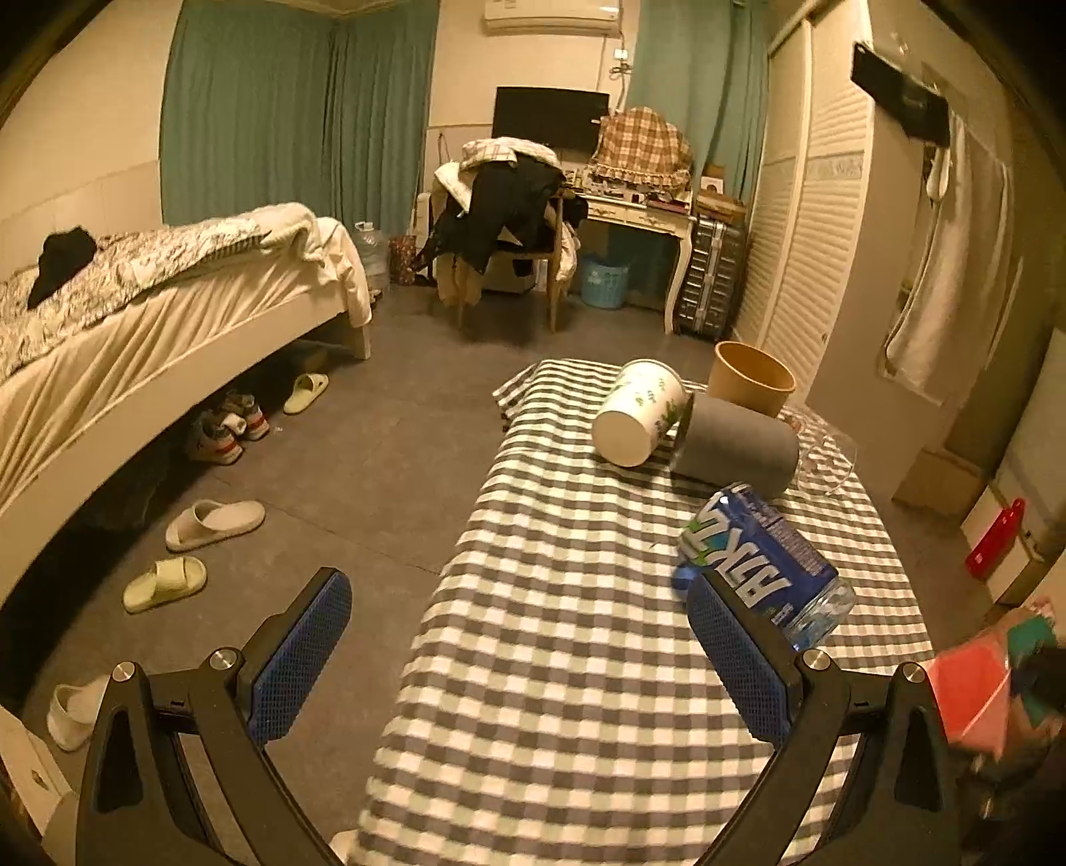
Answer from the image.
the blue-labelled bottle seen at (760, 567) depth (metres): 0.190
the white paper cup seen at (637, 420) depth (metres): 0.304
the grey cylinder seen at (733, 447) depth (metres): 0.290
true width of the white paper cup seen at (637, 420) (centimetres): 5.8
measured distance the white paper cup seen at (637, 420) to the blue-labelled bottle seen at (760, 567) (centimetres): 15.0
